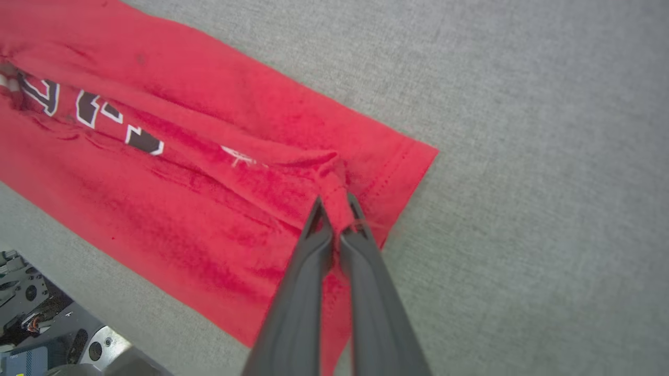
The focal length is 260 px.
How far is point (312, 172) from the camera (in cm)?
13.3
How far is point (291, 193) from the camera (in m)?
0.139
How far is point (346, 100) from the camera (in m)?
0.145
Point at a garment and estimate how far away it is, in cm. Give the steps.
Location: (209, 173)
Opposite edges: (124, 264), (232, 49)
Size in pixels = sqrt((232 - 124)^2 + (264 - 49)^2) = 241 px
True size ≈ 15.0 cm
Distance from the camera = focal length * true size / size in pixels = 260 * 15.0 / 241 = 16.2 cm
